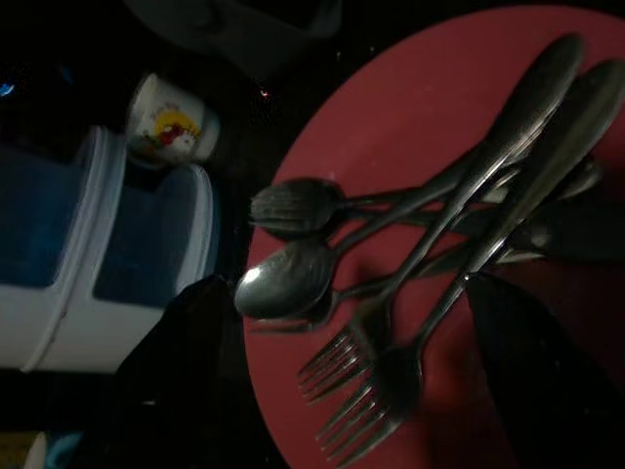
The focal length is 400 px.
**Question:** The surface at [520, 342] — depth? Reply in plain English.
**Answer:** From where the picture was taken, the surface at [520, 342] is about 7.8 cm away.

**Question:** Order the surface at [427, 394] and the surface at [229, 169] by distance to the camera: which is closest? Reply in plain English.
**Answer:** Between the surface at [427, 394] and the surface at [229, 169], the lens is nearest to the surface at [427, 394].

**Question:** Between the small white printed cup near [170, 123] and the surface at [88, 165], what's closest to the camera? Reply in plain English.
**Answer:** The nearer to the camera, of the small white printed cup near [170, 123] and the surface at [88, 165], is the surface at [88, 165].

